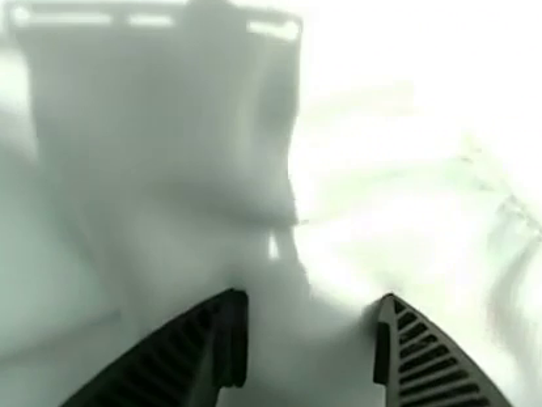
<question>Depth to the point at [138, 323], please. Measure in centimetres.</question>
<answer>12.9 centimetres.</answer>
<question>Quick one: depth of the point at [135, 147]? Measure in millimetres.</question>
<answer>118 millimetres.</answer>
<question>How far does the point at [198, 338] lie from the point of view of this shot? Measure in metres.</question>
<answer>0.114 metres.</answer>
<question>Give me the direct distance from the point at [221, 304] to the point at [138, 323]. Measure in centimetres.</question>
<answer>2.1 centimetres.</answer>
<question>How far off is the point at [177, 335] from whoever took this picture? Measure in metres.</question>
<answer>0.113 metres.</answer>
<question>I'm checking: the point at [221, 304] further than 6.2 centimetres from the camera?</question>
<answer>Yes.</answer>
